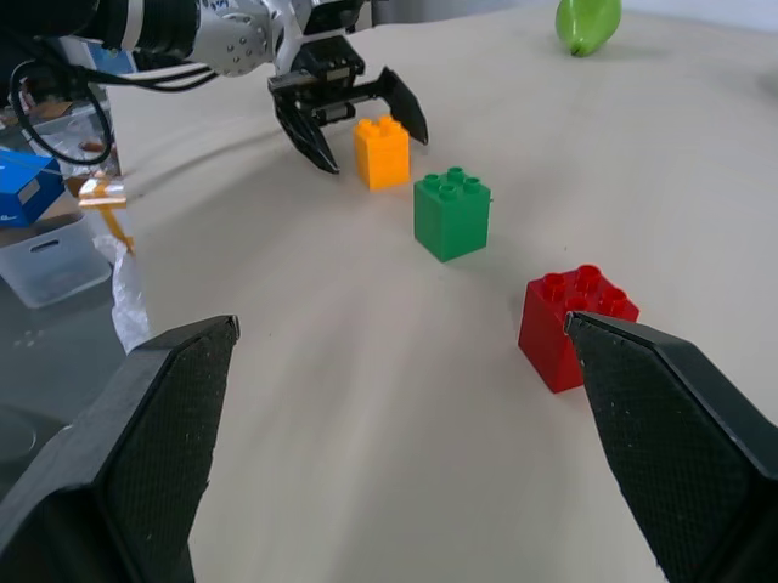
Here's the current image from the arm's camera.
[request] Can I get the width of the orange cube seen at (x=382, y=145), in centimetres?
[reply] My estimate is 3.8 centimetres.
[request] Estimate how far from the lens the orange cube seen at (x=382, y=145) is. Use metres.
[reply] I'd say 0.337 metres.
